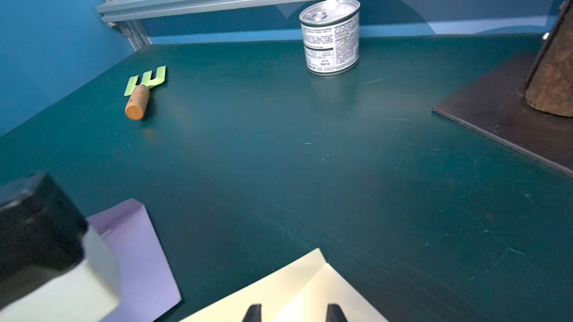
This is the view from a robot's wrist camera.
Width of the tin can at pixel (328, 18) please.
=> 7.4 cm
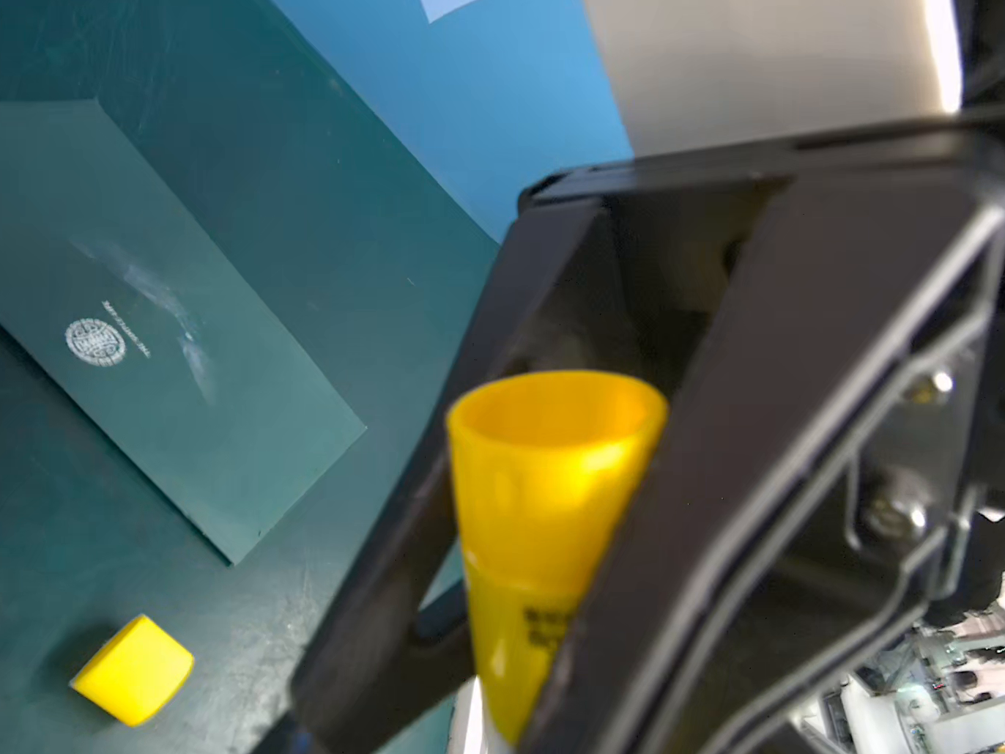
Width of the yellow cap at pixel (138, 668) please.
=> 2.8 cm
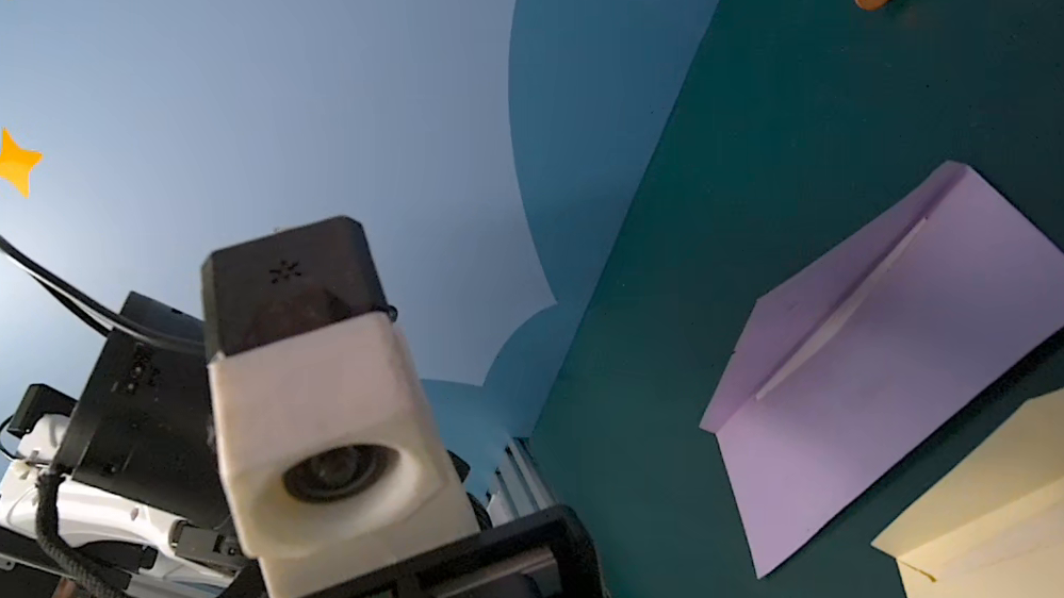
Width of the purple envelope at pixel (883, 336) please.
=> 10.9 cm
